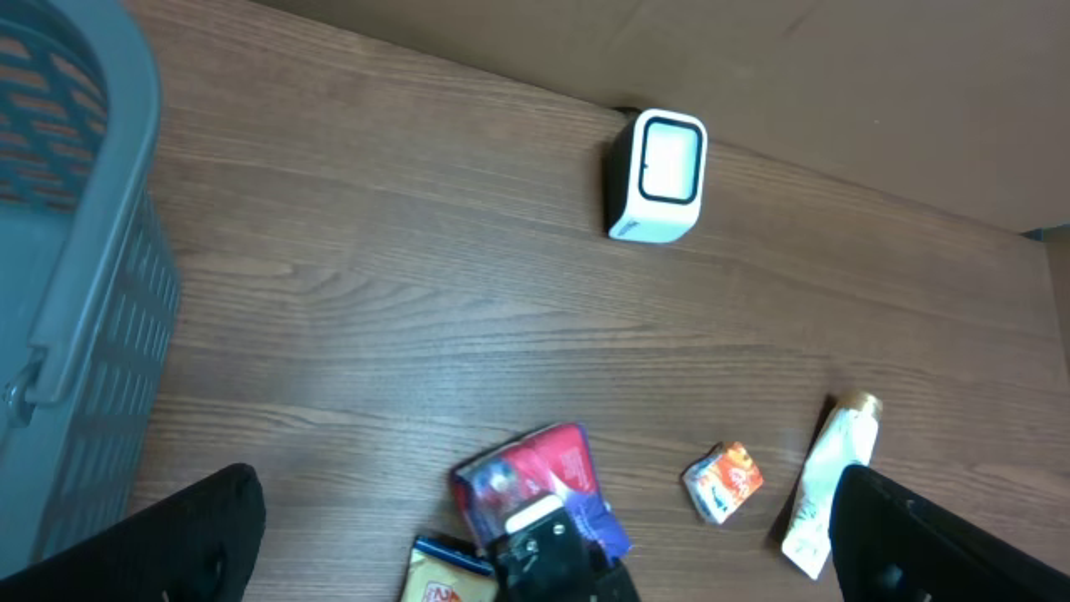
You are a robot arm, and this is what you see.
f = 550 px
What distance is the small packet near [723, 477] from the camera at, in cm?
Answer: Relative to the camera, the small packet near [723, 477] sits at a depth of 57.1cm.
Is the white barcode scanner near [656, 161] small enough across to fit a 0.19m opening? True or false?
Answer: true
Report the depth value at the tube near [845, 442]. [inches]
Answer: From where the picture was taken, the tube near [845, 442] is about 24.7in away.
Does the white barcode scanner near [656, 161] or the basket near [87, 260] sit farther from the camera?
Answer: Given the white barcode scanner near [656, 161] and the basket near [87, 260], the farther one from the lens is the white barcode scanner.
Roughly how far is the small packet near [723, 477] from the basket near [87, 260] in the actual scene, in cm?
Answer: In the real scene, the small packet near [723, 477] and the basket near [87, 260] are separated by 55.6cm, point to point.
